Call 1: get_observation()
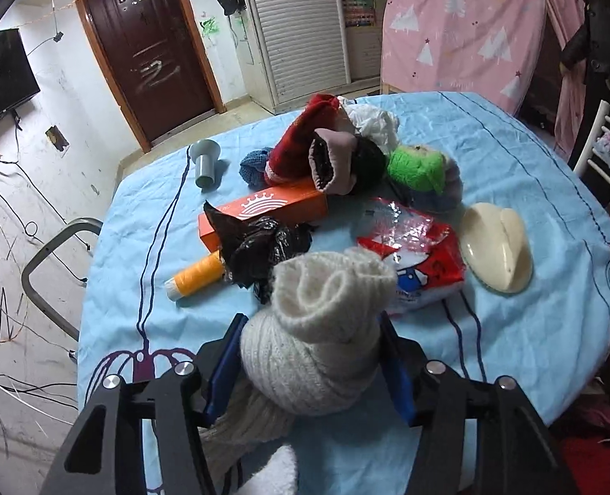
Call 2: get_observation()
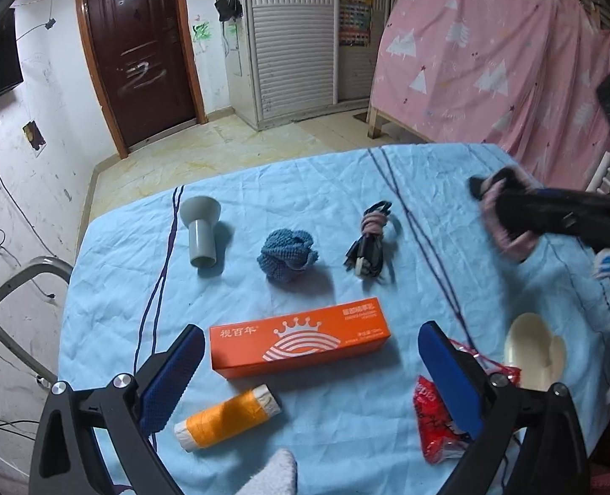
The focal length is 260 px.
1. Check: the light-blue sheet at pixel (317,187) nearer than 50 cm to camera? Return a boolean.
true
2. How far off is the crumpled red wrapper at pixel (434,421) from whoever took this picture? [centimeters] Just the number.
9.6
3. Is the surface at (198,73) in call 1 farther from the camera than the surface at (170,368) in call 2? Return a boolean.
true
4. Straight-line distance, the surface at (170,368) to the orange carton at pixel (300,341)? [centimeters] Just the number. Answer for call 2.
6.3
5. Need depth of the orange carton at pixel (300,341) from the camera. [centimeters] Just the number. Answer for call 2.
11.9
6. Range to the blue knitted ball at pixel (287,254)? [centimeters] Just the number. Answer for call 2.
15.2
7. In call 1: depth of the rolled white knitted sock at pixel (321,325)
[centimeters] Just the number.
7.0
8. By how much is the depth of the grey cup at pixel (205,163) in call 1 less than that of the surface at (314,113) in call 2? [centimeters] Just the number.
181.6
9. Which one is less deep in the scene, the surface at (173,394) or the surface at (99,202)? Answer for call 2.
surface at (173,394)
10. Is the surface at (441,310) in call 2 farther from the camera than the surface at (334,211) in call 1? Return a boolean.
false
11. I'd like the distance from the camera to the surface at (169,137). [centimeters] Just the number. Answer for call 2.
205.2
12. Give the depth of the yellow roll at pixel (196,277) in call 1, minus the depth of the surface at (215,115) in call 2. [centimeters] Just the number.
-203.4
